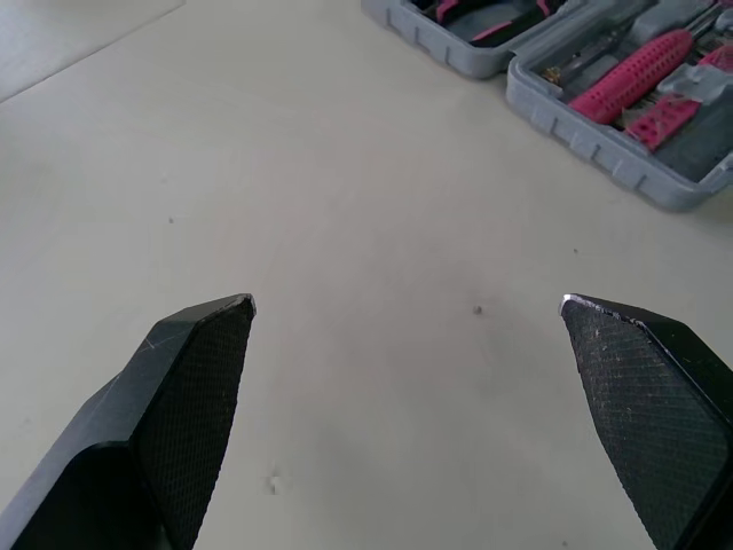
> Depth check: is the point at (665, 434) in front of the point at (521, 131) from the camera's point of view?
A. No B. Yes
B
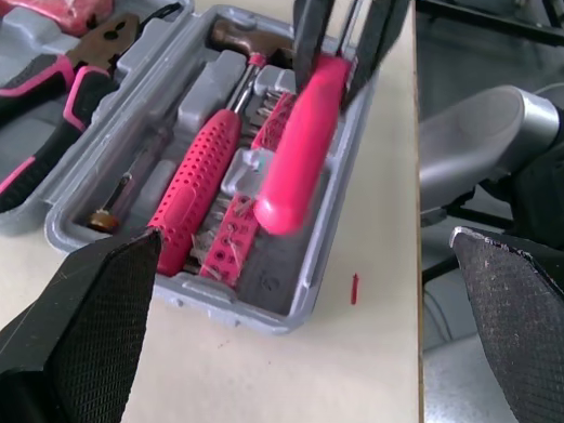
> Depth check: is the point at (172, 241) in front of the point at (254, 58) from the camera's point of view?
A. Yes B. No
A
